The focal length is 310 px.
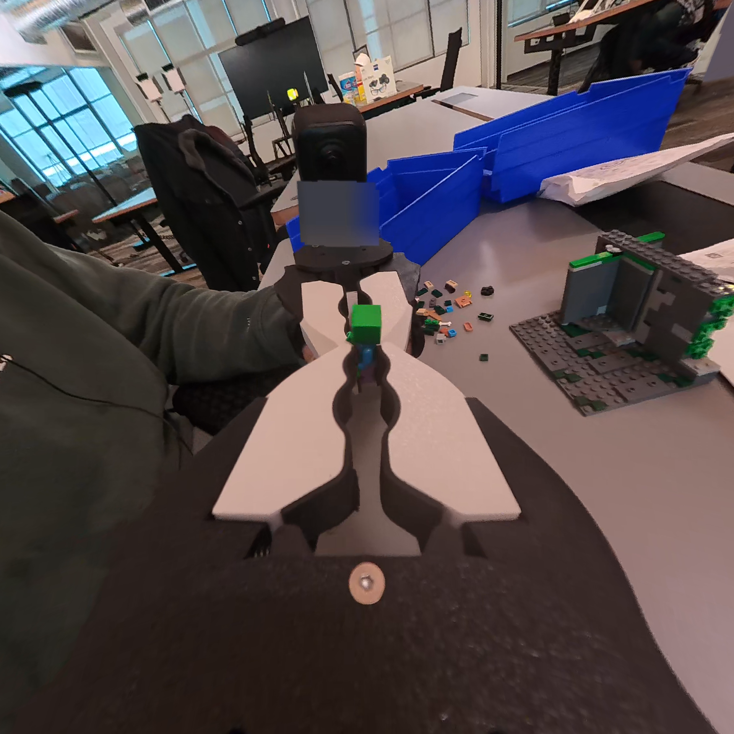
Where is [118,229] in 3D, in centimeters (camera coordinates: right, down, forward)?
(-355.4, -195.9, 440.1)

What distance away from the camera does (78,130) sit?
4.965m

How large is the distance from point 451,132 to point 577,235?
0.678 metres

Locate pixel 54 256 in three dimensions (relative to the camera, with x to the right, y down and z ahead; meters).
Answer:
(-0.314, -0.111, 0.309)

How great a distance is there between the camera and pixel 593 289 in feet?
0.935

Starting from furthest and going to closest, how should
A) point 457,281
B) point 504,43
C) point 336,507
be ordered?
point 504,43 > point 457,281 > point 336,507

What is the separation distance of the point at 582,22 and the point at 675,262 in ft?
10.530

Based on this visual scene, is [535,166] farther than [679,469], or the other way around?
[535,166]

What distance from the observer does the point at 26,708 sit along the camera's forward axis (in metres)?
0.178

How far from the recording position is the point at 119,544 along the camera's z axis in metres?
0.233

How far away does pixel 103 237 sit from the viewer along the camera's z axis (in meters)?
4.409

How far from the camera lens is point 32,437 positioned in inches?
8.66

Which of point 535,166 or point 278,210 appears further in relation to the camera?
point 278,210

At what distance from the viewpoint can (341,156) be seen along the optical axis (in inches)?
7.59

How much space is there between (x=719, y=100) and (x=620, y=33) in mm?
984

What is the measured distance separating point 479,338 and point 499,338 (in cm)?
2.1

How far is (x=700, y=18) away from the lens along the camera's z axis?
2.382 m
